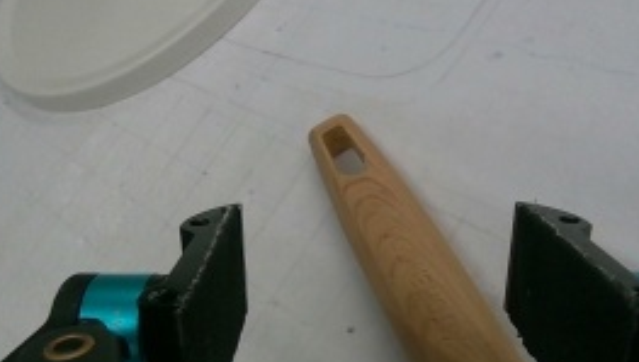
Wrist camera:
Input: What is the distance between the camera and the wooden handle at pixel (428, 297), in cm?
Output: 13 centimetres
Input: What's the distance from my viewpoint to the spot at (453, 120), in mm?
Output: 166 millimetres
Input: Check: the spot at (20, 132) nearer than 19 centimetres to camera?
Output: No
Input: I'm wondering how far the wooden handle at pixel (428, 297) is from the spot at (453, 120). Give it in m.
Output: 0.06 metres
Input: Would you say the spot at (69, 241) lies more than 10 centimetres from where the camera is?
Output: Yes
